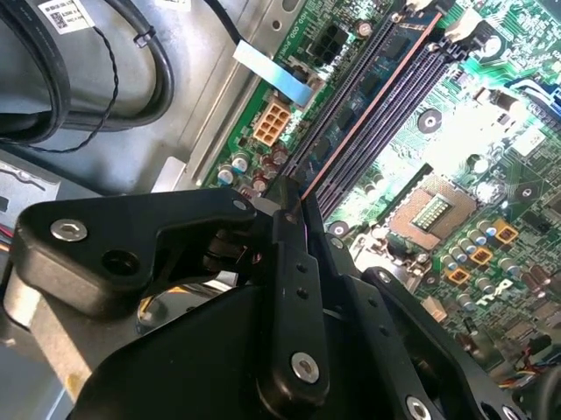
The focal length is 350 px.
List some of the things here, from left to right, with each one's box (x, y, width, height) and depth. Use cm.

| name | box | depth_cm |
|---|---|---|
| black cable | [0, 0, 71, 144] | 12.5 |
| black cable | [62, 0, 112, 132] | 16.8 |
| green motherboard | [204, 0, 357, 371] | 19.0 |
| black cable | [204, 0, 41, 45] | 14.4 |

